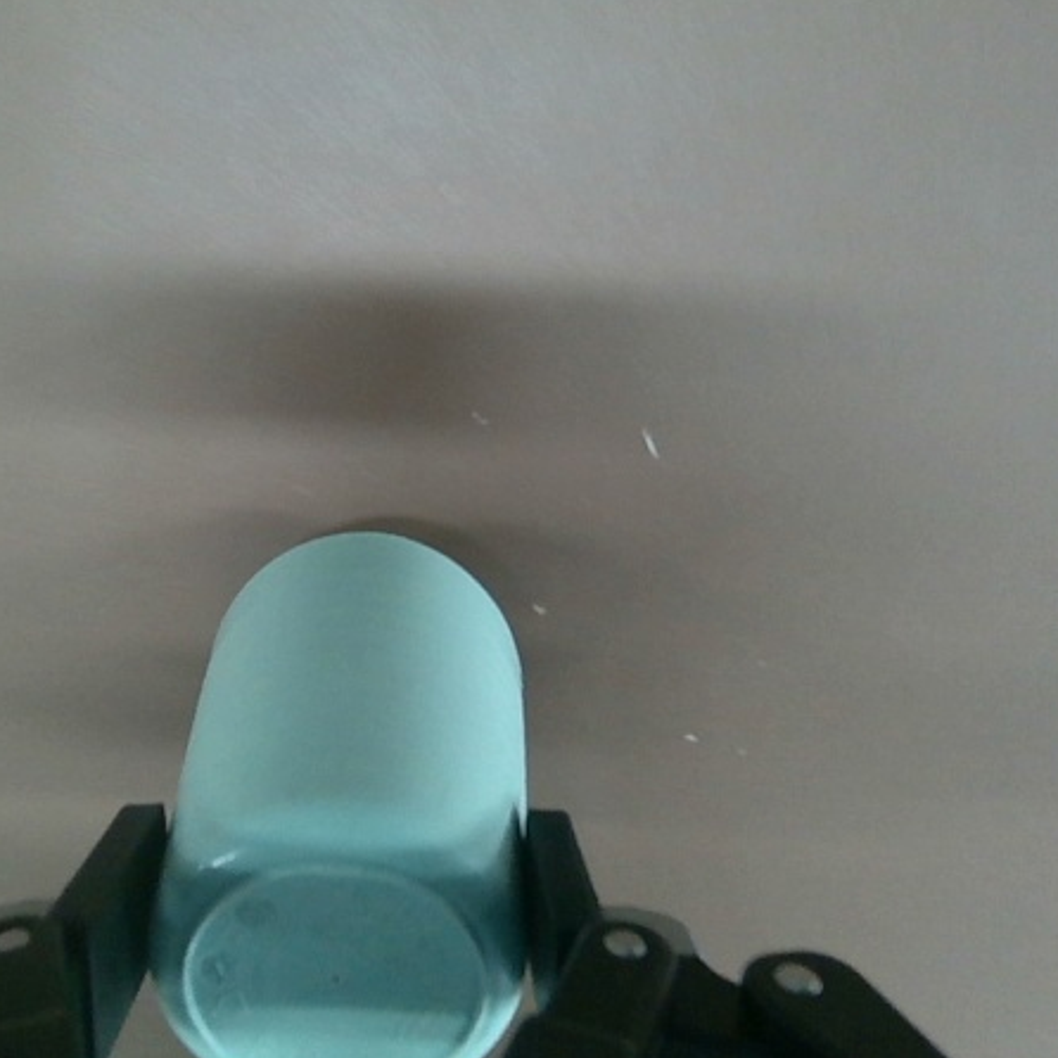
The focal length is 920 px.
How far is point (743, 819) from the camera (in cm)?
25.1
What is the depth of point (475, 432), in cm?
21.7
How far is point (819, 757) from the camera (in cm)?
24.5
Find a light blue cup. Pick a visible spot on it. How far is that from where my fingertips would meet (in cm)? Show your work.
Where the fingertips would meet: pixel (351, 855), depth ≈ 16.4 cm
Light blue cup: pixel (340, 902), depth ≈ 12.7 cm
Ahead = object depth - fingertip depth = 12.7 - 16.4 = -3.7 cm
Right of the fingertips ≈ 0.1 cm
Down from the fingertips ≈ -0.7 cm
Total distance = √(ahead² + right² + down²) = √((-3.7)² + 0.1² + (-0.7)²) = 3.8 cm
